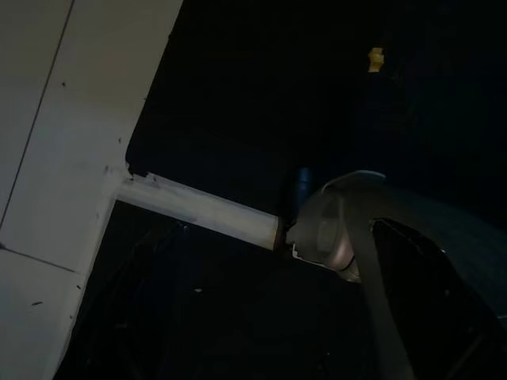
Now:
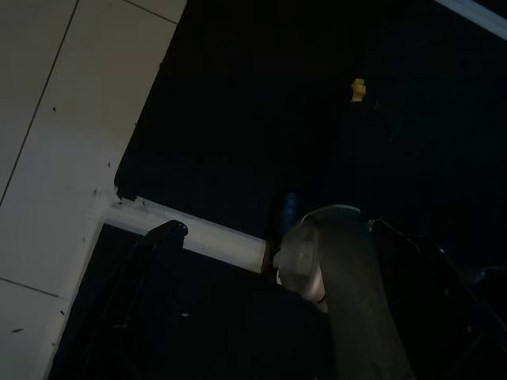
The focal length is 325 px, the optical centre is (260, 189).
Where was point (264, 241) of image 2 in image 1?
[276, 218]
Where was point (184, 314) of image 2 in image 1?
[197, 290]
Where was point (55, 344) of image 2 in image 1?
[73, 317]
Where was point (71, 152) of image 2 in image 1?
[82, 128]
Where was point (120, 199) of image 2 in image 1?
[132, 176]
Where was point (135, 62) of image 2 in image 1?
[143, 35]
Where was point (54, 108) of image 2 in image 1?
[63, 84]
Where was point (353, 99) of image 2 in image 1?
[370, 69]
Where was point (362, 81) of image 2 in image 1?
[380, 50]
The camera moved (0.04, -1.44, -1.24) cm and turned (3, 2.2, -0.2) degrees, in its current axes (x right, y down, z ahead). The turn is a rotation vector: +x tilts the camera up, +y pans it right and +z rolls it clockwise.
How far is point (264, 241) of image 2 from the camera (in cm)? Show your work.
In image 1: (276, 218)
Lens distortion: small
Without the rotation = (276, 218) rotated by (-3, -2.2, 0.2) degrees = (263, 235)
Parallax in y = 235 - 241 = -6 px, too small to triangulate
Depth: about 67.4 cm
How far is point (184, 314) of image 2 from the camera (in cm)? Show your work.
In image 1: (197, 290)
Lens distortion: small
Without the rotation = (197, 290) rotated by (-3, -2.2, 0.2) degrees = (182, 310)
Parallax in y = 310 - 314 = -4 px, too small to triangulate
Depth: about 66.0 cm
